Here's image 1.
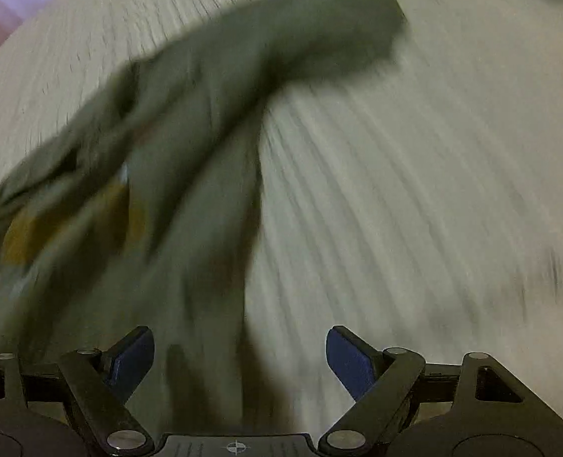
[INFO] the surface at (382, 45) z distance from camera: 32 cm.
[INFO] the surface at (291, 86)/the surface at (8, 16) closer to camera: The surface at (291, 86).
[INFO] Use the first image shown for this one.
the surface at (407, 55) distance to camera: 31 cm.
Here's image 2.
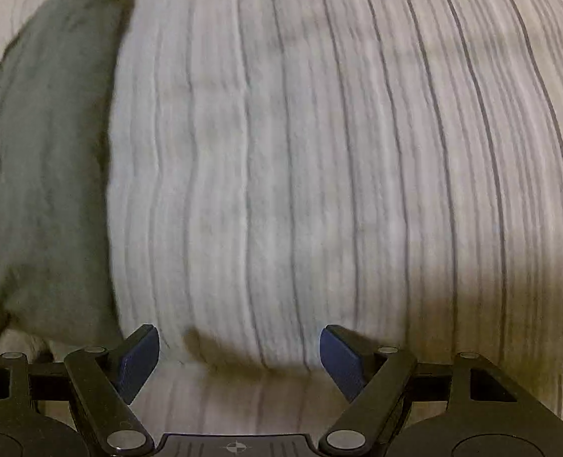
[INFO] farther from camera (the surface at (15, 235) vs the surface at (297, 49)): The surface at (15, 235).
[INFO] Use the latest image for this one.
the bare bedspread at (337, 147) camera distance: 17 cm.
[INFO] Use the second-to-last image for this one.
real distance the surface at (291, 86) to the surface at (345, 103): 6 cm.
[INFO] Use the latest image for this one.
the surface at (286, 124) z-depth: 18 cm.
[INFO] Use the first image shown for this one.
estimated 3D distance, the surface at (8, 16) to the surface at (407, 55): 199 cm.
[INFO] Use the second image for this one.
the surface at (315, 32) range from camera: 17 cm.
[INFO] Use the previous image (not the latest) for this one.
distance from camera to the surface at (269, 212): 29 cm.
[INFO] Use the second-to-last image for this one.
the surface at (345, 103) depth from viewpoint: 31 cm.
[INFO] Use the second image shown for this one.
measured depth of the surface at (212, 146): 19 cm.
